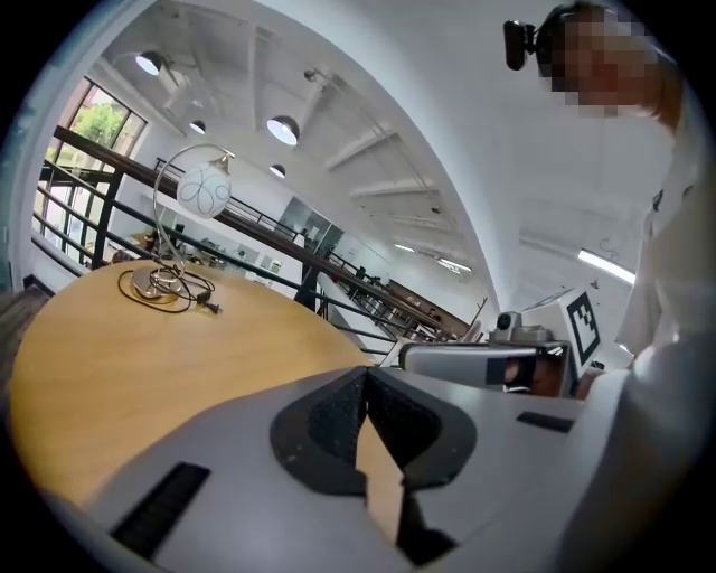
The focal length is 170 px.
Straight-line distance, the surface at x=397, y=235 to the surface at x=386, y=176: 2.42m.
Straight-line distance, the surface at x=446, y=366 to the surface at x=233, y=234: 6.28m.
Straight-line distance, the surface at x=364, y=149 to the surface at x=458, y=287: 5.24m.
